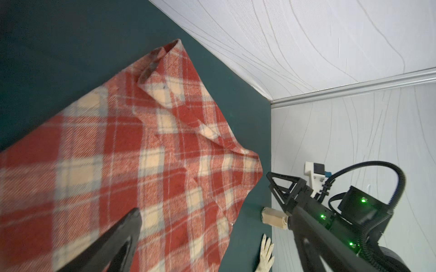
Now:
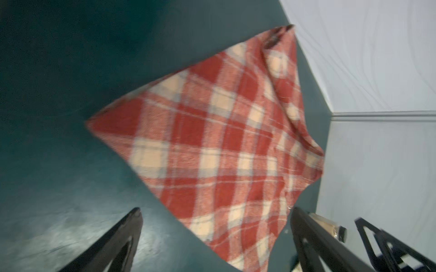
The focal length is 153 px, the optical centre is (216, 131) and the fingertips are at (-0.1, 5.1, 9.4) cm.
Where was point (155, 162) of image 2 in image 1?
out of view
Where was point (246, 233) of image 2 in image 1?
out of view
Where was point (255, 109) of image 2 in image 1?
[147, 155]
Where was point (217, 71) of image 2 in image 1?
[55, 144]
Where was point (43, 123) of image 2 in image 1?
out of view
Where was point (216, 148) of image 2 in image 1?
[90, 232]
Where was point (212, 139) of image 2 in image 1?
[76, 228]
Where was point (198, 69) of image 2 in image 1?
[6, 160]
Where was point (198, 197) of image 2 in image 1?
out of view
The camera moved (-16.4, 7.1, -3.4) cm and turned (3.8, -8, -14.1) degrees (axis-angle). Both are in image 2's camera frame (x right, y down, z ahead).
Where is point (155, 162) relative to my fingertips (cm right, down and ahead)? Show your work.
Same point in image 1: out of view, so can't triangulate
Estimated depth ≈ 18.1 cm
Right of the camera ≈ -7.2 cm
Down from the camera ≈ 3.4 cm
From the fingertips = (right, down, depth) − fingertips = (-7.2, 3.4, 18.1) − (-0.1, 5.1, 9.4) = (-7.1, -1.7, 8.7) cm
Is that point where the fingertips would close? no
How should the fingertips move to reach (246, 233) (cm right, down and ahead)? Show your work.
Same point in image 1: out of view, so can't triangulate
Estimated depth ≈ 30.8 cm
Right of the camera ≈ 6.1 cm
Down from the camera ≈ 19.3 cm
From the fingertips = (right, down, depth) − fingertips = (6.1, 19.3, 30.8) − (-0.1, 5.1, 9.4) = (6.2, 14.2, 21.4) cm
Is that point where the fingertips would close? no
